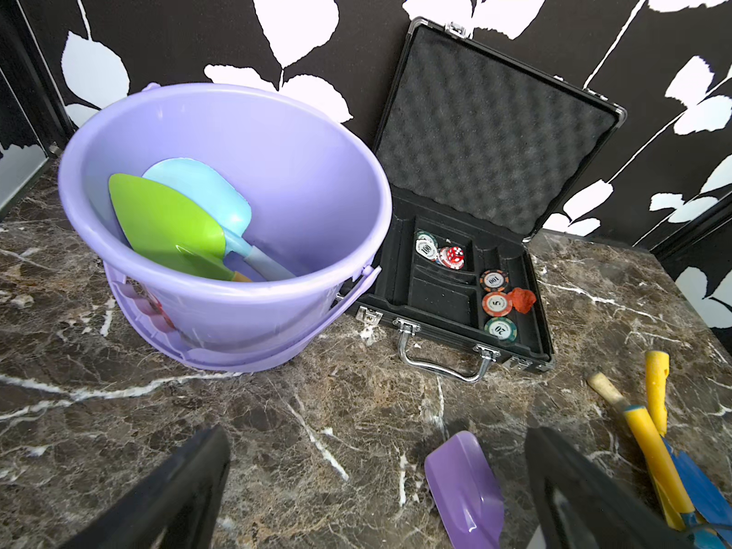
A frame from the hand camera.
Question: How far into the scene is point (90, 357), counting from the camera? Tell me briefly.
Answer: 285mm.

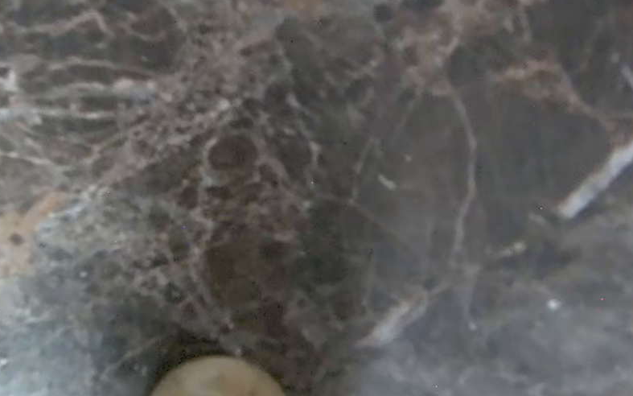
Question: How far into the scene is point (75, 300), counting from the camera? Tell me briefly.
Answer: 92mm.

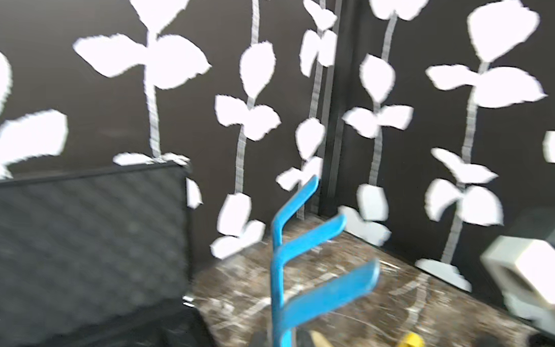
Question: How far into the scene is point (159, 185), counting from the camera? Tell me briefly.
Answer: 498mm.

